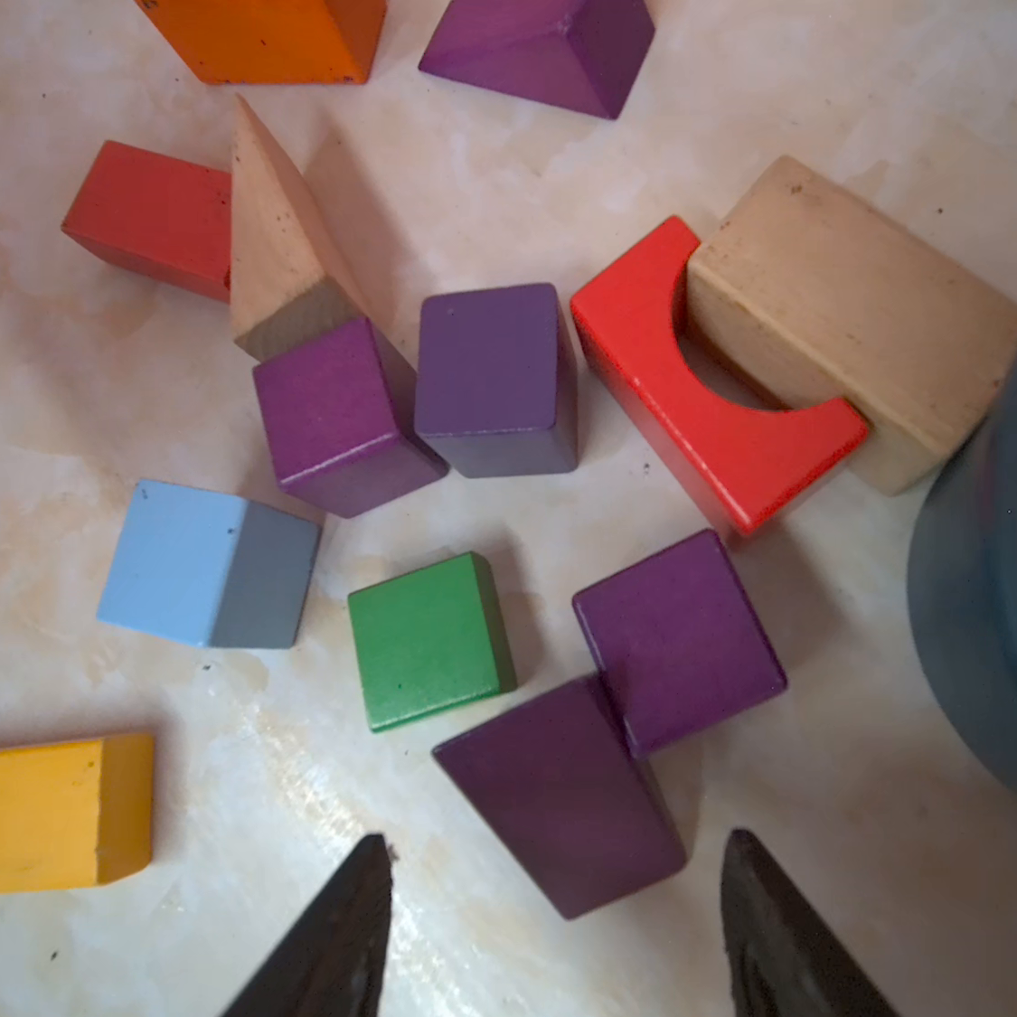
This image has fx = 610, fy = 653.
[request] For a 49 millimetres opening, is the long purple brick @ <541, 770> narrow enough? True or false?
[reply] true
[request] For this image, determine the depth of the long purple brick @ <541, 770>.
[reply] 107 millimetres
